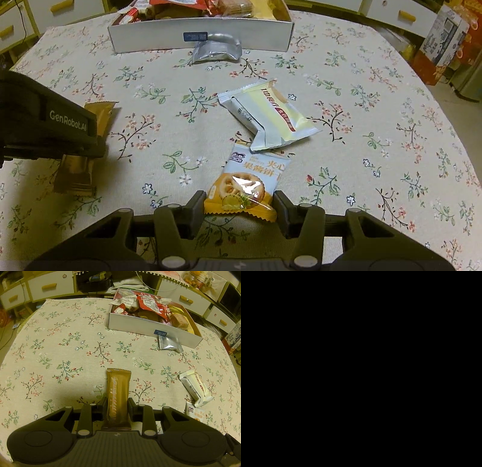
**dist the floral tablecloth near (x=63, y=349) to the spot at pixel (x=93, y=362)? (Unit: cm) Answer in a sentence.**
Taking depth into account, the floral tablecloth near (x=63, y=349) and the spot at pixel (x=93, y=362) are 7.1 cm apart.

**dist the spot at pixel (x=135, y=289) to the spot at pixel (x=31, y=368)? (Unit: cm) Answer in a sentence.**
Taking depth into account, the spot at pixel (x=135, y=289) and the spot at pixel (x=31, y=368) are 70.8 cm apart.

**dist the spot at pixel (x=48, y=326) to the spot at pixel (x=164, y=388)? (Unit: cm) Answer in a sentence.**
Taking depth into account, the spot at pixel (x=48, y=326) and the spot at pixel (x=164, y=388) are 31.0 cm apart.

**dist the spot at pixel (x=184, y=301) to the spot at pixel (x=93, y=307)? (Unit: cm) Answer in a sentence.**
Taking depth into account, the spot at pixel (x=184, y=301) and the spot at pixel (x=93, y=307) are 71.7 cm apart.

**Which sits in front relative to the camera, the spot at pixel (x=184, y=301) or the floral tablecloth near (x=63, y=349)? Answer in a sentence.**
Measured from the camera, the closer of the spot at pixel (x=184, y=301) and the floral tablecloth near (x=63, y=349) is the floral tablecloth near (x=63, y=349).

